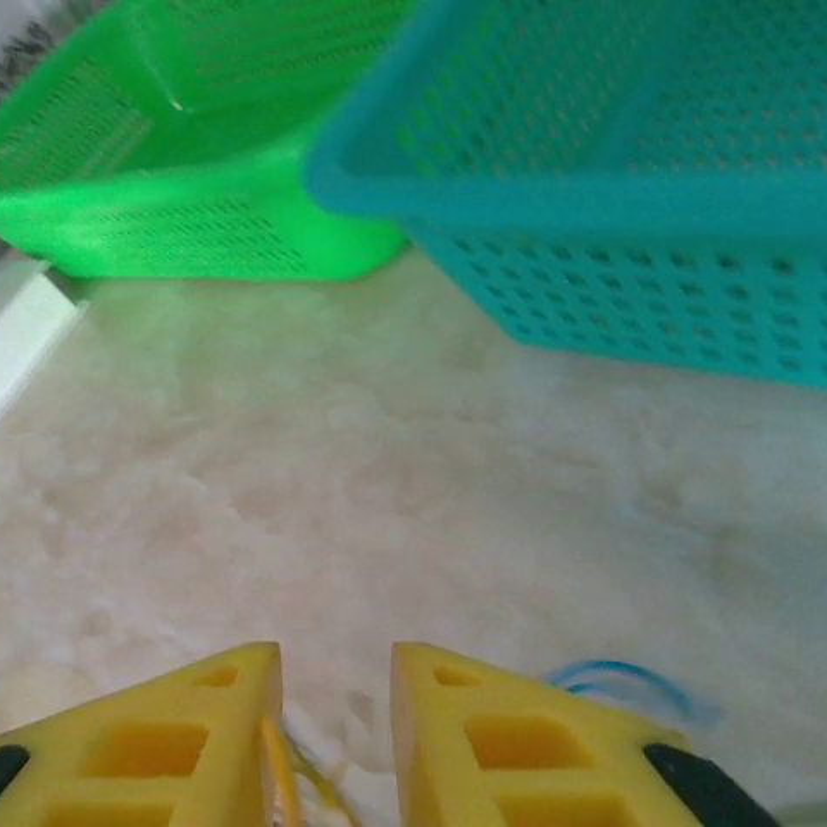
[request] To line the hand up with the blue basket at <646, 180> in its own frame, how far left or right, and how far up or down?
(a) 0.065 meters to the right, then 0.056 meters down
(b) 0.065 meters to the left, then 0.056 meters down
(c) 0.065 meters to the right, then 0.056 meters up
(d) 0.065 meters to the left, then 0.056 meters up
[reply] c
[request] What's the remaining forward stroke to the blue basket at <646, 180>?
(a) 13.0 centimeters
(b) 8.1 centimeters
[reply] b
